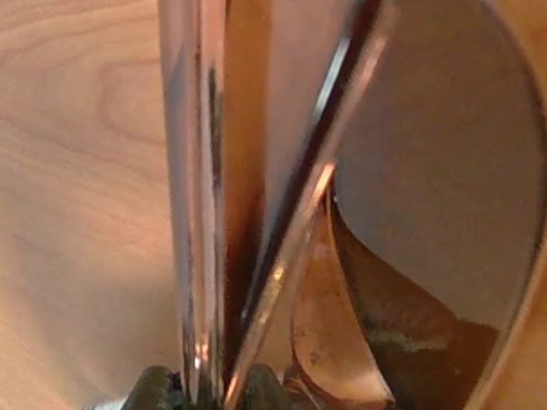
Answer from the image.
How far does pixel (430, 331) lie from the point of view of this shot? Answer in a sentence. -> It's about 16.3 cm away.
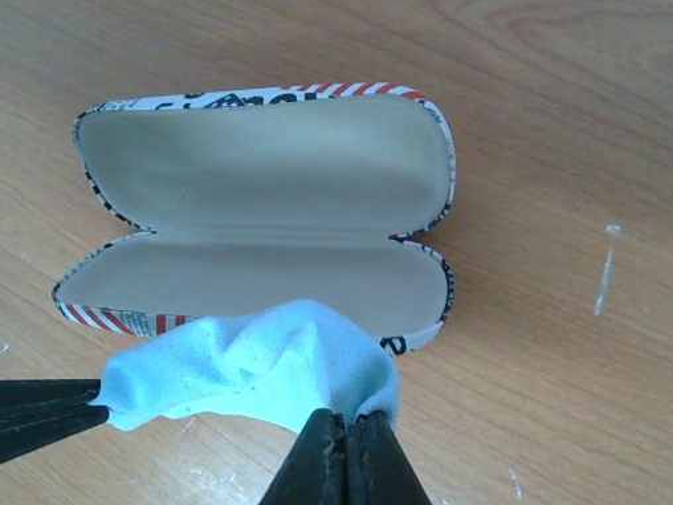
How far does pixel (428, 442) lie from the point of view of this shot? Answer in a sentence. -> It's about 20.2 cm away.
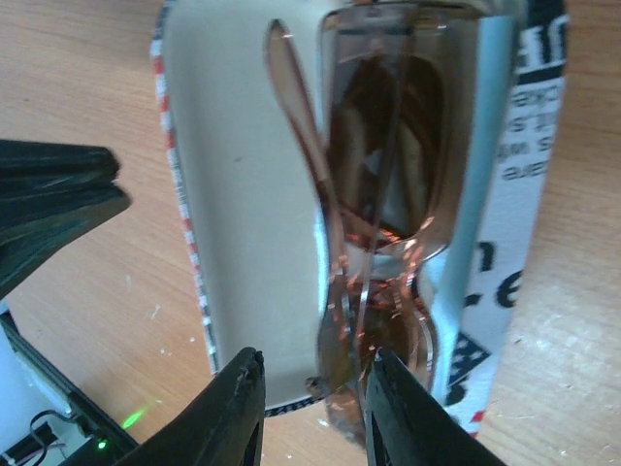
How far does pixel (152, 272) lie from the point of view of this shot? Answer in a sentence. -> It's about 24.7 cm away.
